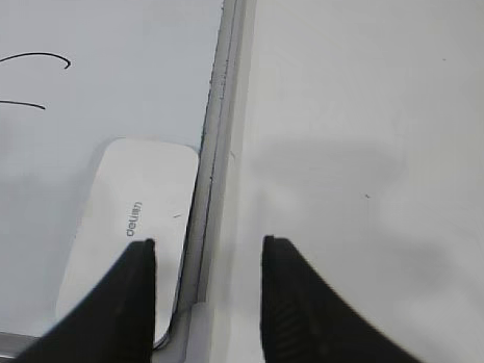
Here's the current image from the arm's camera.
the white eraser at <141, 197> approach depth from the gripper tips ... 175 millimeters.
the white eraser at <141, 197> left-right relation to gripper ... Left.
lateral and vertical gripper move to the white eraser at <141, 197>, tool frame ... Left by 37 millimeters; down by 72 millimeters.
